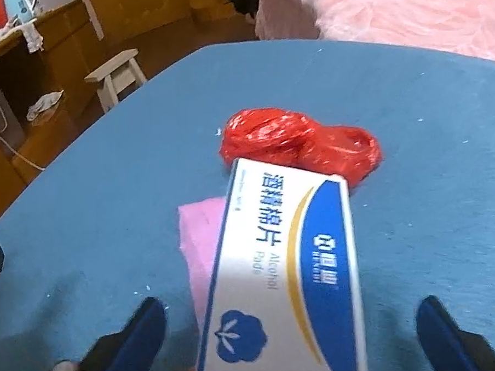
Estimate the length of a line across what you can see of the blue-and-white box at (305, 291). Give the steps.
Actual span ≈ 5.4 cm
Endpoints: (212, 277), (360, 300)
Apparent span = √((360 − 212)² + (300 − 277)²) = 150 px
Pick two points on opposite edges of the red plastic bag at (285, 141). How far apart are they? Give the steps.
Actual span ≈ 9.3 cm
Endpoints: (224, 130), (380, 160)
Apparent span = √((380 − 224)² + (160 − 130)²) = 159 px
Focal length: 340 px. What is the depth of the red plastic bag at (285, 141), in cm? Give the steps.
Distance from the camera = focal length × actual span / apparent span = 340 × 9.3 / 159 = 19.9 cm
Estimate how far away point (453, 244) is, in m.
0.159
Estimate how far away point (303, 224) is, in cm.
13.7
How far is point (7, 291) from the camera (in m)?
0.185
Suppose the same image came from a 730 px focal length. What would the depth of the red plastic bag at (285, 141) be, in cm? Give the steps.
Distance from the camera = focal length × actual span / apparent span = 730 × 9.3 / 159 = 42.7 cm
